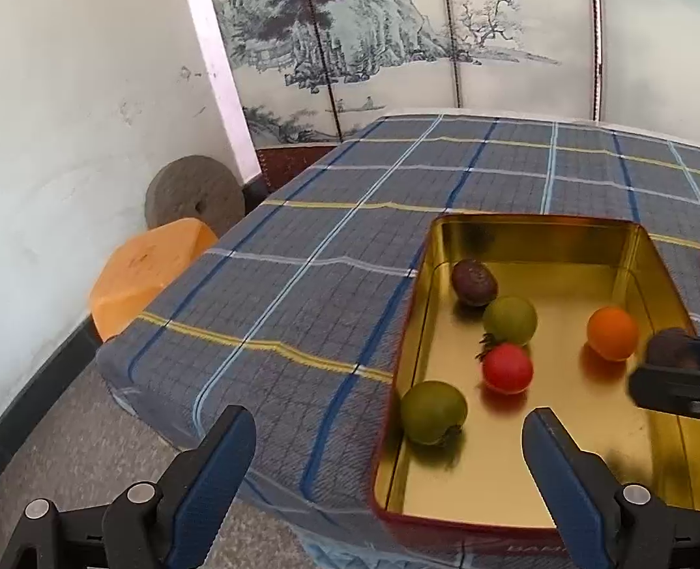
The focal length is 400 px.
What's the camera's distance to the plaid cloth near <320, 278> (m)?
Approximately 0.359 m
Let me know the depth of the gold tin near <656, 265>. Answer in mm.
Approximately 224 mm
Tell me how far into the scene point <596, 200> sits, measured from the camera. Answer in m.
Approximately 0.376 m
